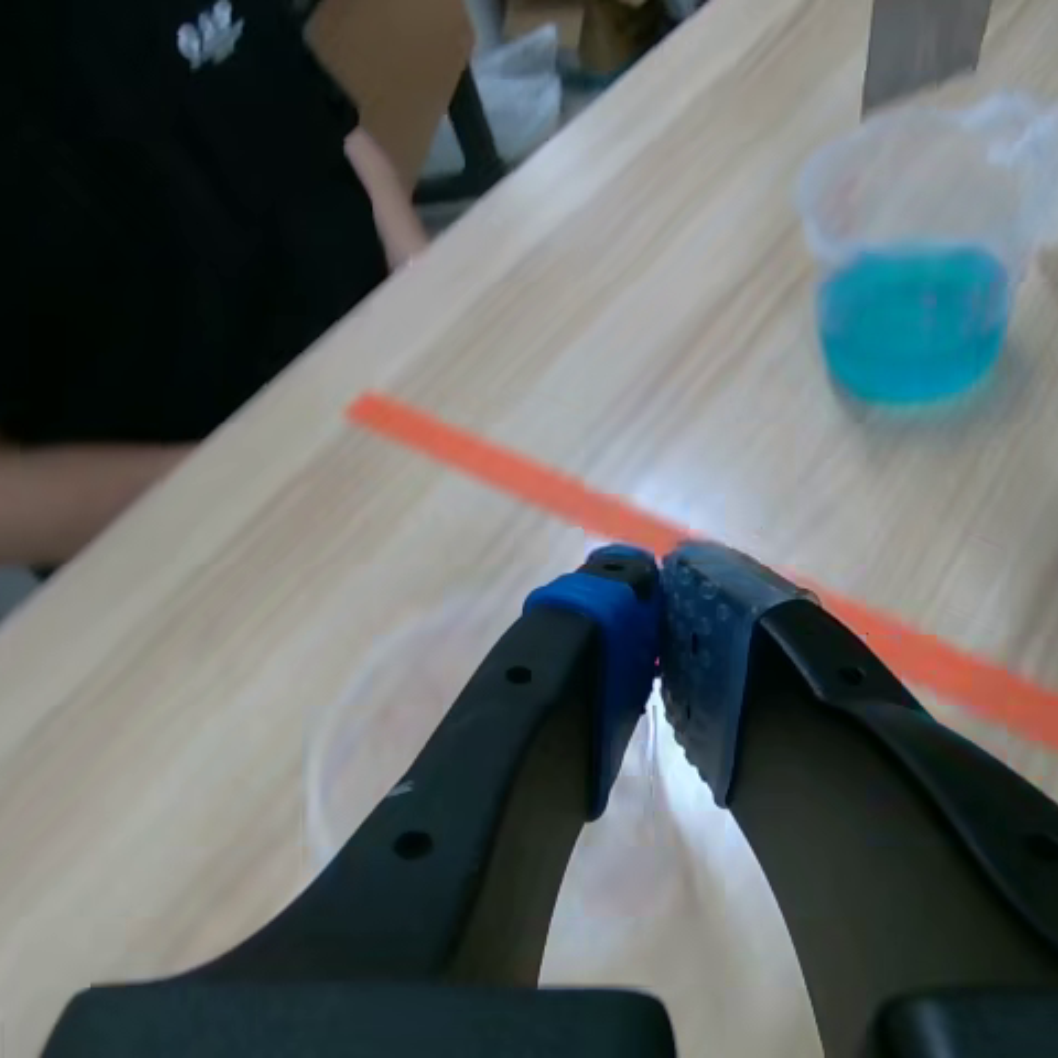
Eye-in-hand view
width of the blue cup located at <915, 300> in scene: 3 in
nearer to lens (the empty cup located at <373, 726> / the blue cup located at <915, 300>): the empty cup
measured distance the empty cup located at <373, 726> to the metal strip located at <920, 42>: 10 in
